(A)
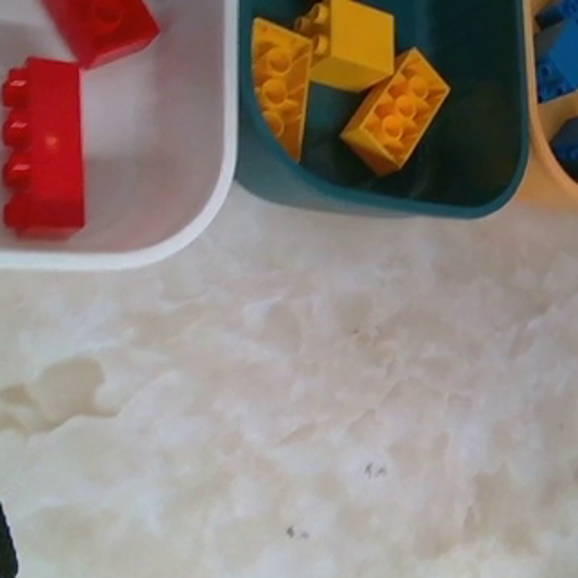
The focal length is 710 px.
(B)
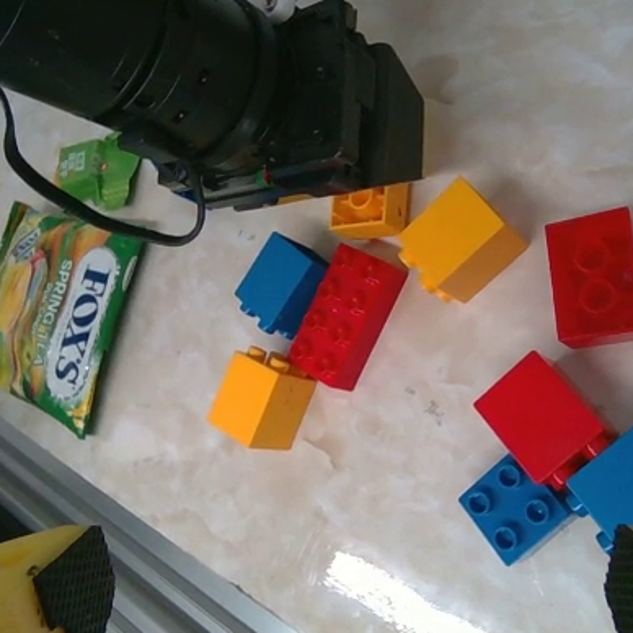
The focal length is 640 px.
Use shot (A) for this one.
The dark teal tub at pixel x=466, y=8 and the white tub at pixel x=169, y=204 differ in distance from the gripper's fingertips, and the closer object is the white tub.
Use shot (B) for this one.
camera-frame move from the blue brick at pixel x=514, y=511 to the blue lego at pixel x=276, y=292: 9.8 cm to the left, 8.5 cm up and 6.9 cm forward
